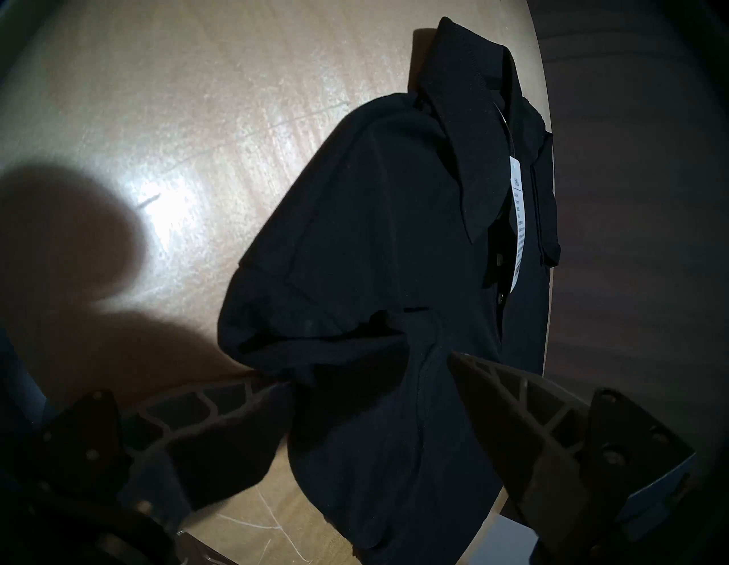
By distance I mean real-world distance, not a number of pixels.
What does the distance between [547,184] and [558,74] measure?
70.4 cm

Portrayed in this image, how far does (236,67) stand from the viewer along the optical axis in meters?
0.077

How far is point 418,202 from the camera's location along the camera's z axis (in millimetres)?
146

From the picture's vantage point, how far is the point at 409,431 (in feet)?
0.542

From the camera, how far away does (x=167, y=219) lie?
7.2 centimetres

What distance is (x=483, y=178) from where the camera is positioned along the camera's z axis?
17.1cm

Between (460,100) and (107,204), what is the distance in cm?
16.4

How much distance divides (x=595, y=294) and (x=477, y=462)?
0.959 metres

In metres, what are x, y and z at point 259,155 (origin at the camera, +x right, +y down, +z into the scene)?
(-0.033, -0.041, 0.088)

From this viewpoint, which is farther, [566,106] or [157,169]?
[566,106]

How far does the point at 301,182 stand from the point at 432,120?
8.3 centimetres

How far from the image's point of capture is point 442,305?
179mm

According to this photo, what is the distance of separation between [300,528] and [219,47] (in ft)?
0.679

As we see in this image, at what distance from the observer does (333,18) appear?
97mm

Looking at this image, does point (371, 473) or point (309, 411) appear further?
point (371, 473)

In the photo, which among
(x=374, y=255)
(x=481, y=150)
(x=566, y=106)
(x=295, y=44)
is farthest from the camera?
(x=566, y=106)

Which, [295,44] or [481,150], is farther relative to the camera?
[481,150]

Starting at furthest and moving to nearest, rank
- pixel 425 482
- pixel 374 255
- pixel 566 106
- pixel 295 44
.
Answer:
pixel 566 106 > pixel 425 482 > pixel 374 255 > pixel 295 44

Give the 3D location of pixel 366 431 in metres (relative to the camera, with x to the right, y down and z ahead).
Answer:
(0.003, 0.076, 0.135)

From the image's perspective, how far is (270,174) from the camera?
92 millimetres

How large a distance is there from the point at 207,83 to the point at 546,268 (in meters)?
0.482

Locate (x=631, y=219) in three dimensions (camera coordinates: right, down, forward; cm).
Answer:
(87.3, -19.8, 73.6)

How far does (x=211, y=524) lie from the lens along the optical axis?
89 millimetres
